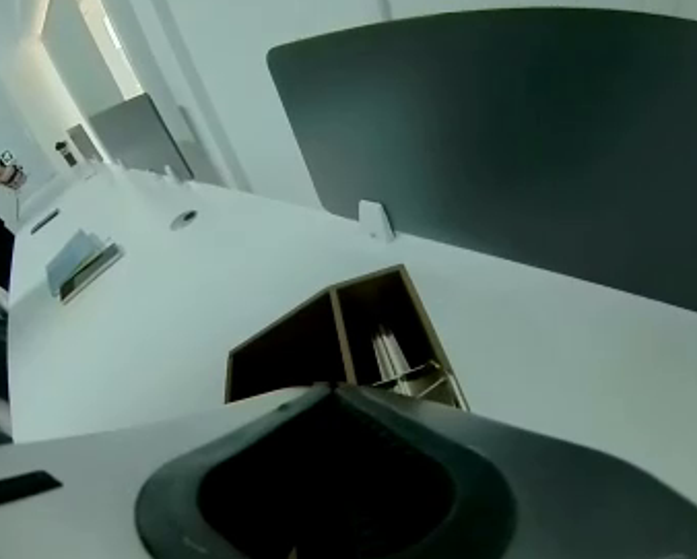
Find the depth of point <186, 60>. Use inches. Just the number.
19.9

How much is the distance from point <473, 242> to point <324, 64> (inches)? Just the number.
9.8

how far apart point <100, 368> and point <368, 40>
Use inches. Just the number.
21.1

